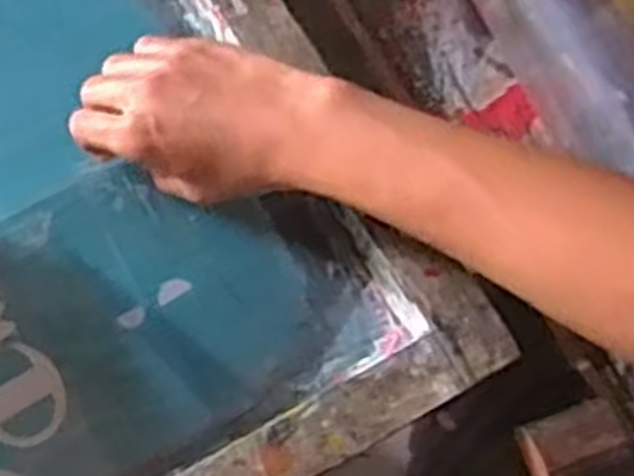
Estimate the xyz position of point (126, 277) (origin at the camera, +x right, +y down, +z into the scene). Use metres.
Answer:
(-0.110, 0.023, 0.590)

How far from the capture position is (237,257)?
1.968ft

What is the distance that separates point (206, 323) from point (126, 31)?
0.624 ft

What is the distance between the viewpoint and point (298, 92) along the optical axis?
0.522 metres

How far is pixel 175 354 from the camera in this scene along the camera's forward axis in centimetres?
57.7

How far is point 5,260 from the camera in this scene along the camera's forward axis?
1.908 feet

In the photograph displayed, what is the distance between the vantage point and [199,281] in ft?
1.946

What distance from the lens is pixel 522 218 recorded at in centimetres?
46.4

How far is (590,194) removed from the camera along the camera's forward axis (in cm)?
45.2

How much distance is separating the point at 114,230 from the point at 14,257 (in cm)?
6.0

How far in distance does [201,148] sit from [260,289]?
10.3cm

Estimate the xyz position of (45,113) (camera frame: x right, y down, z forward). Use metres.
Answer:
(-0.164, -0.075, 0.619)

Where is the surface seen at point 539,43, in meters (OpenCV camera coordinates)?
(0.122, -0.107, 0.618)

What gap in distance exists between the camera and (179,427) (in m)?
0.561

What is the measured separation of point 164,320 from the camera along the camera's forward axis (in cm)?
58.3
